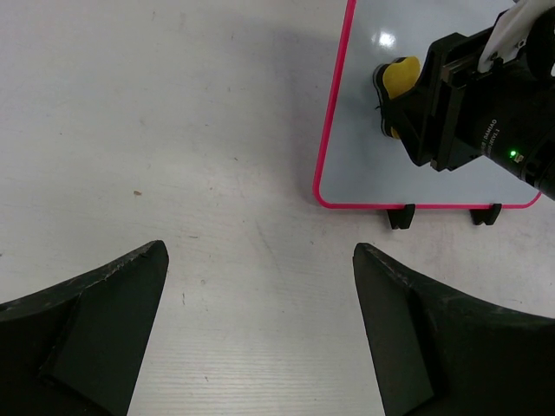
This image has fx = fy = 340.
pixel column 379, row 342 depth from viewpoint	113 mm
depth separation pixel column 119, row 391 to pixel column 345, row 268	279 mm
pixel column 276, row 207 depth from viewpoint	370 mm
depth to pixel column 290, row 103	403 mm
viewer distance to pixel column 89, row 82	330 mm
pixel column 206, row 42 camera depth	382 mm
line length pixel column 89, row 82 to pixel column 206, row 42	133 mm
